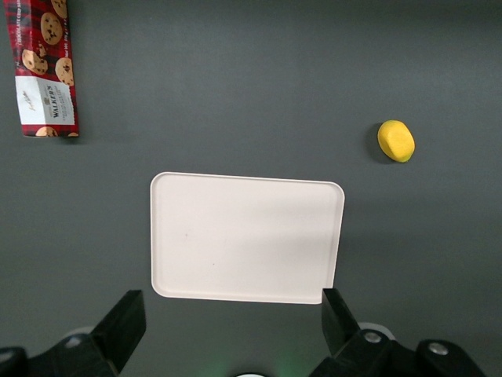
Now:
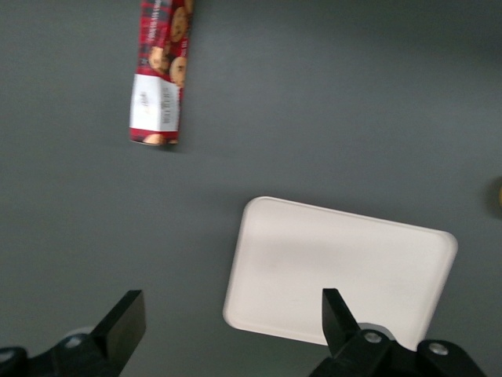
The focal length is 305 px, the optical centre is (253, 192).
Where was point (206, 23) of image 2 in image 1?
[82, 24]
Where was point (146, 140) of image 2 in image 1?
[38, 134]
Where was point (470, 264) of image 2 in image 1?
[362, 207]
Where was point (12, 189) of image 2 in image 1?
out of view
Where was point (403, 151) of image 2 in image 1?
[281, 114]
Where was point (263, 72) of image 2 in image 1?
[142, 61]
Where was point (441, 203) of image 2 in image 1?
[325, 155]
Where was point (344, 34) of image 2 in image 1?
[207, 18]
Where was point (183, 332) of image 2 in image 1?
hidden
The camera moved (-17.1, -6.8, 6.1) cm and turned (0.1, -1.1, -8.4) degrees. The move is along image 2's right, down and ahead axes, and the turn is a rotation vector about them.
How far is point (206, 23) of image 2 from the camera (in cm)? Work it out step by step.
Match in image 1: (82, 24)
Lens distortion: small
With the camera's turn undone = (82, 24) rotated by (-0.1, 1.1, 8.4) degrees = (116, 4)
Disparity in x = 116 - 206 = -90 px
Pixels from centre = 116 - 253 = -137 px
Depth = (focal length * move right - pixels from centre * move ahead) / disparity = (305 * (-17.1) - (-137) * 6.1) / (-90) = (-5215.5 - (-835.7)) / (-90) = -4379.8 / (-90) = 48.7 cm
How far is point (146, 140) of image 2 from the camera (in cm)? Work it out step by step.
Match in image 1: (38, 134)
Lens distortion: small
With the camera's turn undone = (38, 134) rotated by (-0.1, 1.1, 8.4) degrees = (57, 105)
Disparity in x = 57 - 146 = -89 px
Pixels from centre = 57 - 253 = -196 px
Depth = (focal length * move right - pixels from centre * move ahead) / disparity = (305 * (-17.1) - (-196) * 6.1) / (-89) = (-5215.5 - (-1195.6)) / (-89) = -4019.9 / (-89) = 45.2 cm
